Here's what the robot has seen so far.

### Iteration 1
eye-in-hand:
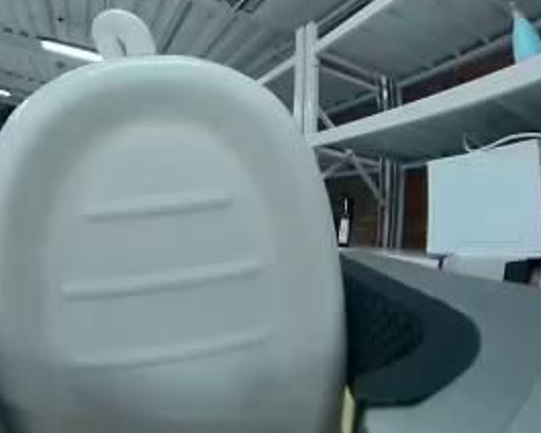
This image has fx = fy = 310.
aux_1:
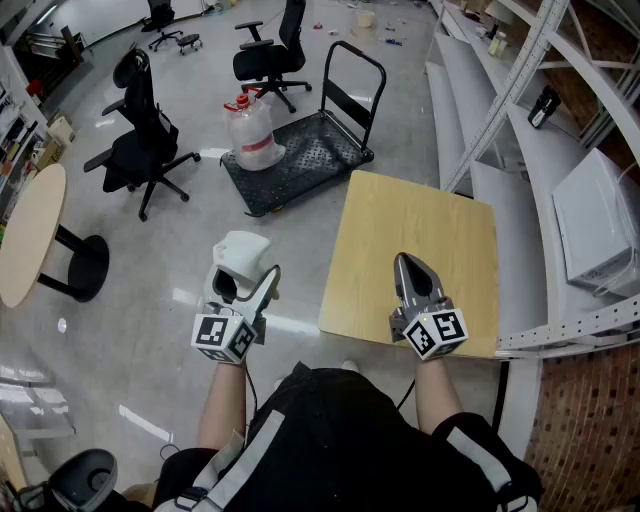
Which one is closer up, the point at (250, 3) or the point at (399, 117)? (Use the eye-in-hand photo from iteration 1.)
the point at (399, 117)

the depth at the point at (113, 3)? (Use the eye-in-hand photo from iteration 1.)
2.05 m


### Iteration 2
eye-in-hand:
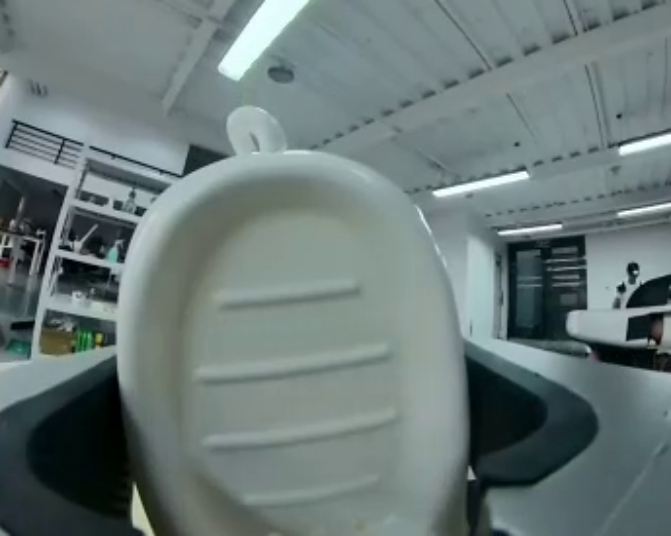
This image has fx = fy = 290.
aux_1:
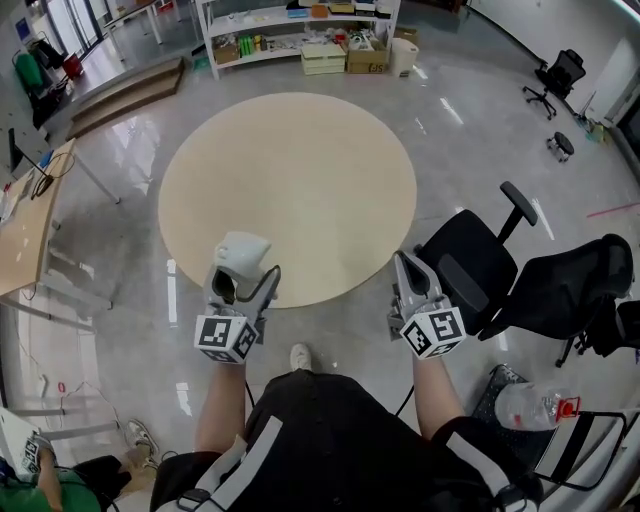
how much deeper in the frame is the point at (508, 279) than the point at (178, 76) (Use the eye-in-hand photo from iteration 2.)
4.45 m

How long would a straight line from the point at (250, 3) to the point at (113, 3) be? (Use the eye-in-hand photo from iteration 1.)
1.36 m

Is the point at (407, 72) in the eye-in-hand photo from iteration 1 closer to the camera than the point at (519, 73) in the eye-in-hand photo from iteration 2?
yes

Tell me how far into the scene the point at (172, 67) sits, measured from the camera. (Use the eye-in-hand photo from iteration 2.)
1.99 m

